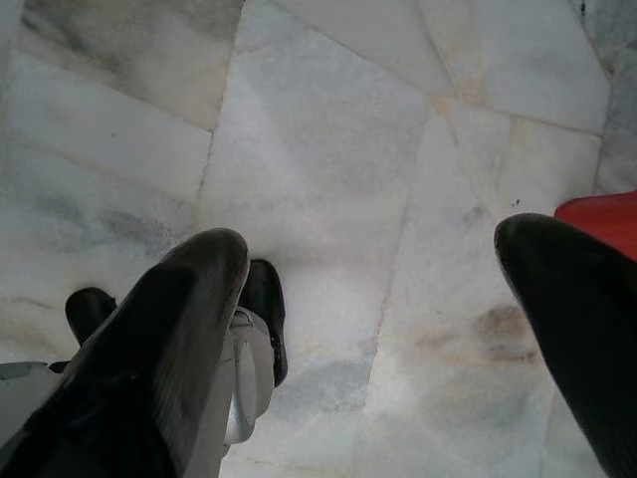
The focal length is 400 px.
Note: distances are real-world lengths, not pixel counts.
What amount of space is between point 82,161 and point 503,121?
631 millimetres

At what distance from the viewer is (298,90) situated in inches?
23.31

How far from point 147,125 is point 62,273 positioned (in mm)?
244

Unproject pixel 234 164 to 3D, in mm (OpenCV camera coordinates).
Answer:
(-122, -101, 589)

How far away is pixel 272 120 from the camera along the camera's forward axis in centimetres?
59.1

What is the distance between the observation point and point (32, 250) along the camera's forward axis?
22.44 inches

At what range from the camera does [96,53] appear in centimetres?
56.6

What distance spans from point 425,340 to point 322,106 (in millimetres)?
395

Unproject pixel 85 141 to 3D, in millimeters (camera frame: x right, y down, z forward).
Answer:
(-329, -131, 569)

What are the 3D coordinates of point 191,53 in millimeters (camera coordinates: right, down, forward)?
(-181, -260, 576)

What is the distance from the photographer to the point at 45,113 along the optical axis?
562 mm

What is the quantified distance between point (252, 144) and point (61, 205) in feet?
0.931

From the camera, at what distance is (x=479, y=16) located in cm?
61.6

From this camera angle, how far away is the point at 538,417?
0.672 meters

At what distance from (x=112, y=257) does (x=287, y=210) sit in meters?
0.260

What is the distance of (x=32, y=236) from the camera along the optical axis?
1.866ft

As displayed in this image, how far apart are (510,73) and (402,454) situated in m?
0.628

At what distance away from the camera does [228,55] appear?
1.907 feet
